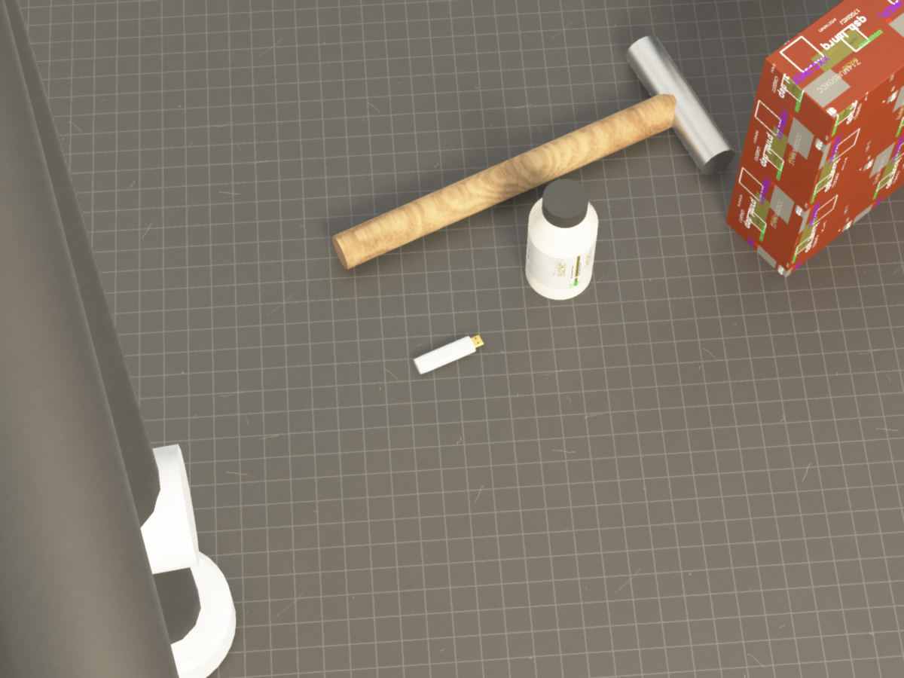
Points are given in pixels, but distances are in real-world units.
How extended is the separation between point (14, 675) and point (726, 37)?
1.00 metres

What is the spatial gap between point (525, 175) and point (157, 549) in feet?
1.45

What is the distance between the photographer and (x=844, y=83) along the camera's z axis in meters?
1.19

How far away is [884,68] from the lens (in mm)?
1191

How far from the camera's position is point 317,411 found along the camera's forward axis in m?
1.30

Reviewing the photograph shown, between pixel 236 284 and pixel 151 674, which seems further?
pixel 236 284

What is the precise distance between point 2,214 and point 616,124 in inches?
33.84

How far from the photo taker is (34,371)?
1.824ft

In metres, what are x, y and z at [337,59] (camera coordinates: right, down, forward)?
(-0.084, -0.205, 1.435)

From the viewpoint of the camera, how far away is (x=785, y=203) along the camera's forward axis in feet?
4.21

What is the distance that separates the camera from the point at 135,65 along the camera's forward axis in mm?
1433

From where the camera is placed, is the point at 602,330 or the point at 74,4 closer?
the point at 602,330

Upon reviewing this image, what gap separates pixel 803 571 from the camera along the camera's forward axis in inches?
49.30

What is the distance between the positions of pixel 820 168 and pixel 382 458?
33.9cm

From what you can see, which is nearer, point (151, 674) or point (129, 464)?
point (151, 674)

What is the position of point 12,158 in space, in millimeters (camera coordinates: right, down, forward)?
(-128, -53, 570)

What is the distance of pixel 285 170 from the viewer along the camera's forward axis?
139.1 cm
